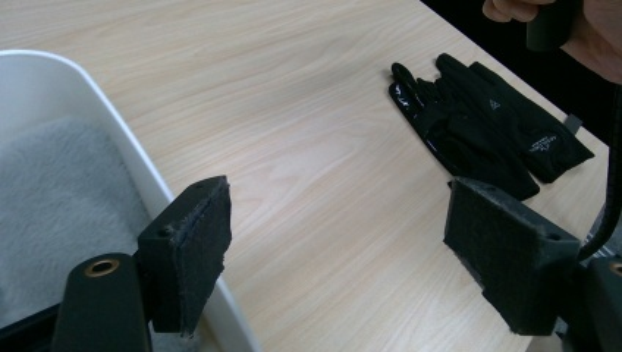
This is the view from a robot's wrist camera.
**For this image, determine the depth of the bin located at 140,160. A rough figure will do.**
17 centimetres

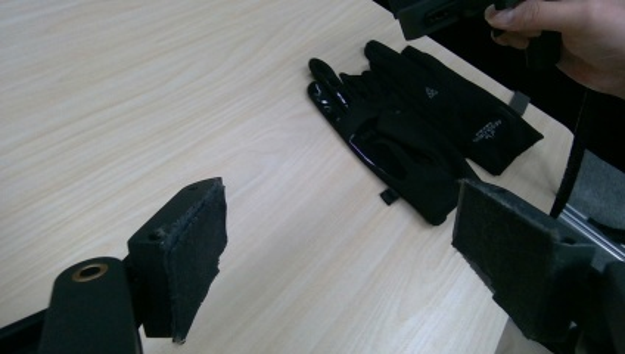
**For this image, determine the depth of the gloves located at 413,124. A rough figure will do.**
33 centimetres

